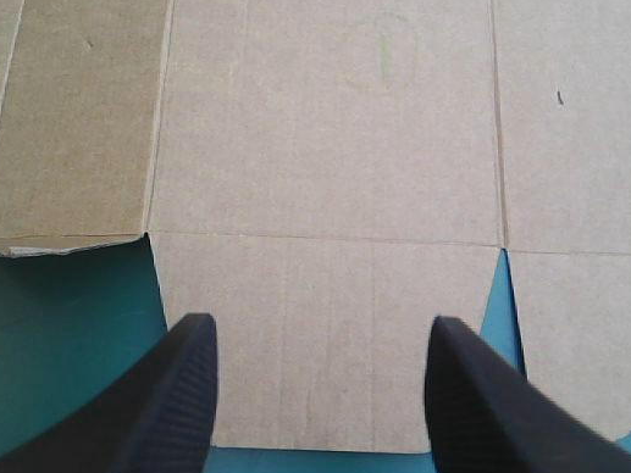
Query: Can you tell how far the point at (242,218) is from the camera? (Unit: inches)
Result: The point at (242,218) sits about 12.3 inches away.
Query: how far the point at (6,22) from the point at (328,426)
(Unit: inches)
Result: 11.5 inches or so.
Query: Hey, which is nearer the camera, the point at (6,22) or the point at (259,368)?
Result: The point at (259,368) is closer.
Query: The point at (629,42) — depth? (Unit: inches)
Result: That's 13.3 inches.
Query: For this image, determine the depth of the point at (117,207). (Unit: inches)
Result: Roughly 12.4 inches from the viewpoint.
